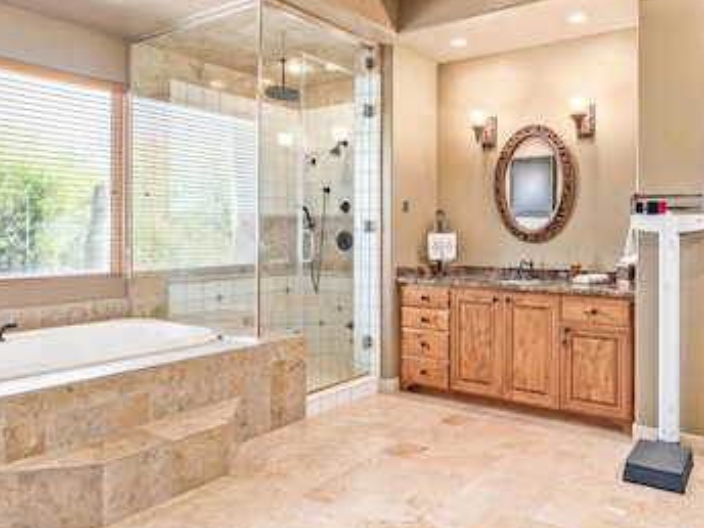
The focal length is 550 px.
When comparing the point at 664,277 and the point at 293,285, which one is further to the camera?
the point at 293,285

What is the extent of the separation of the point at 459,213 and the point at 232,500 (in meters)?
2.85

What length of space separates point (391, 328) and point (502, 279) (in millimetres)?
978

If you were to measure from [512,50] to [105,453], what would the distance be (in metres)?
3.84

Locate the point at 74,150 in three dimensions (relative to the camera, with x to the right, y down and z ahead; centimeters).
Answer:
(-191, -82, 429)

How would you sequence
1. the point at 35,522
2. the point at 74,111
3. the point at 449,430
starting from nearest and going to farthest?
the point at 35,522 → the point at 449,430 → the point at 74,111

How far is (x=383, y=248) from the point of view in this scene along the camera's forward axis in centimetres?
442

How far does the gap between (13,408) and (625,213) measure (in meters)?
3.72

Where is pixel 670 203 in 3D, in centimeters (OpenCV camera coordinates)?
(184, -35, 289)

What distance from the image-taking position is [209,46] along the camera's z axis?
13.9 ft

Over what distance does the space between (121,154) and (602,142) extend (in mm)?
3652

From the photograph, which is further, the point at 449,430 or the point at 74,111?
the point at 74,111

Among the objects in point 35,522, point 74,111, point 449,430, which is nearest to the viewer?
point 35,522

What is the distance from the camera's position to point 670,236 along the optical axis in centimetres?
269

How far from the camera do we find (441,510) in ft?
8.29

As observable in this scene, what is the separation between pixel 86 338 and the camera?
13.4 feet

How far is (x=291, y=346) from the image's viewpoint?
386cm

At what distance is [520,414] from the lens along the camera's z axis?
3.81m

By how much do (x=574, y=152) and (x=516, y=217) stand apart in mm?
687

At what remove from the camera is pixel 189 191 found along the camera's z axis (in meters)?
4.50

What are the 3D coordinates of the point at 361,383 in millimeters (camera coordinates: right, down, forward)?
(111, 932, 4413)

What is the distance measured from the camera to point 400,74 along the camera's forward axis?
14.4 feet
